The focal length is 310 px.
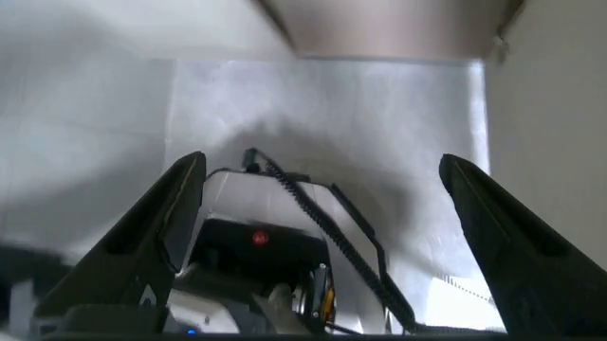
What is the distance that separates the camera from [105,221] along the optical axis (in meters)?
0.77

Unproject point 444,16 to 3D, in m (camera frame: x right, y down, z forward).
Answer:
(0.206, -0.224, 0.449)

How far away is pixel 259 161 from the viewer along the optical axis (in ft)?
2.04

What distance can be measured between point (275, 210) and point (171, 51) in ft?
1.45

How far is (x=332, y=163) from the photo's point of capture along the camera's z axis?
30.61 inches

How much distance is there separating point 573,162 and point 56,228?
88.6cm

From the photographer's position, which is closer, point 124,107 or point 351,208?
point 351,208

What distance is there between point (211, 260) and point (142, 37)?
465mm

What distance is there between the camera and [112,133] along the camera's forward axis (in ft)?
2.47

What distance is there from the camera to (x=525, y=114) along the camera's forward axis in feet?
1.31

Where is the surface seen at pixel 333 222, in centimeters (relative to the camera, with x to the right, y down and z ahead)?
(5.3, 8.9, 53.1)

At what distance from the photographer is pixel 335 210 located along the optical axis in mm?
533

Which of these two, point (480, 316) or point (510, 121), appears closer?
point (510, 121)

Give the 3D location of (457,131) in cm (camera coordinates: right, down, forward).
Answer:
(34.4, -8.6, 68.7)

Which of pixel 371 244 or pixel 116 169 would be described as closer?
pixel 371 244

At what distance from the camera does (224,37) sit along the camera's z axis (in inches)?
23.31

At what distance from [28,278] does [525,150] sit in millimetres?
924

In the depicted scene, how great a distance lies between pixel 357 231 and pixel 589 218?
30.2 centimetres

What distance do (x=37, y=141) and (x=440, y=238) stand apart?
2.828 ft

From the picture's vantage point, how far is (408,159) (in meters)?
0.72

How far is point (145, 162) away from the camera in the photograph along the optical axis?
854 millimetres
